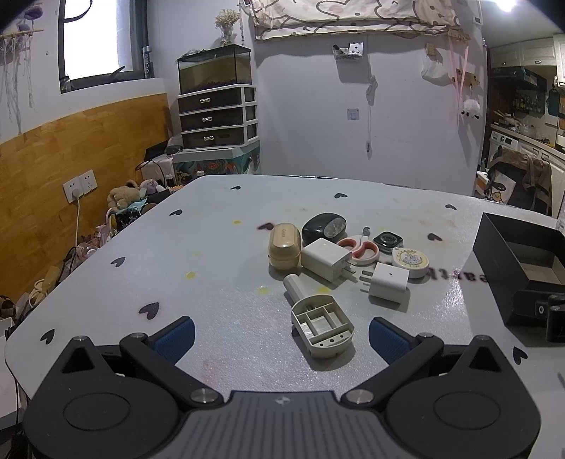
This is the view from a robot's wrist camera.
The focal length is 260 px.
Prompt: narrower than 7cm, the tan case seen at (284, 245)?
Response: Yes

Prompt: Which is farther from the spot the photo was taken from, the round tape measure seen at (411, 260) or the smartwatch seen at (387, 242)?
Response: The smartwatch

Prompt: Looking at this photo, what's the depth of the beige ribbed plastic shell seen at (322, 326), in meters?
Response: 0.25m

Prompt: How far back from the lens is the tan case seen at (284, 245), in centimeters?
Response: 32cm

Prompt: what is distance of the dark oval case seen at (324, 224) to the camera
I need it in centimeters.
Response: 37cm

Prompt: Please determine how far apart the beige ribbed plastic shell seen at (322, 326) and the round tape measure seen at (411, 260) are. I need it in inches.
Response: 6in

